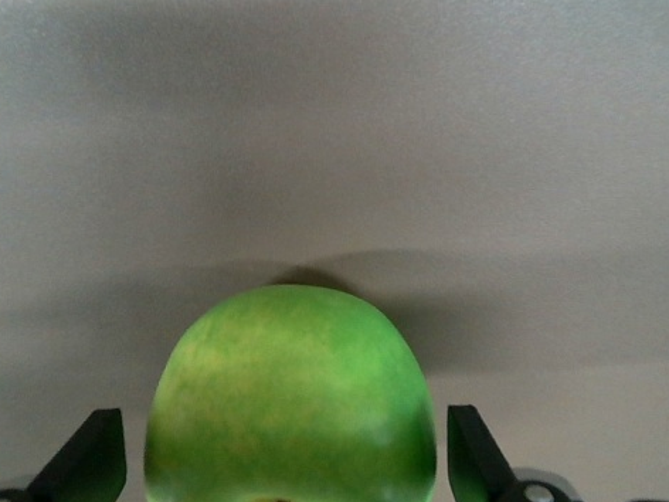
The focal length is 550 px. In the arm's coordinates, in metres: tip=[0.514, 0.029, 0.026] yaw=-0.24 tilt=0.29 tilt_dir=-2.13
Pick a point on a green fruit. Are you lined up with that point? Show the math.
Green fruit: at (291, 421)
Spot straight below the gripper: (285, 417)
Gap right in the image ≈ 0.005 m
Gap up in the image ≈ 0.025 m
Image right, in the arm's axes = (cos(yaw), sin(yaw)) = (cos(-0.24), sin(-0.24)) = (0.971, -0.238)
Image up, in the arm's axes = (-sin(yaw), cos(yaw)) = (0.238, 0.971)
Move = gap right × image right + gap up × image up = 0.005 × (0.971, -0.238) + 0.025 × (0.238, 0.971) = (0.011, 0.023) m
New position = tip + move = (0.514, 0.029) + (0.011, 0.023) = (0.525, 0.052) m
Distance to move = √(0.011² + 0.023²) = 0.025 m
Lined up (within 0.02 m)? 0.025 ≥ 0.02, so no
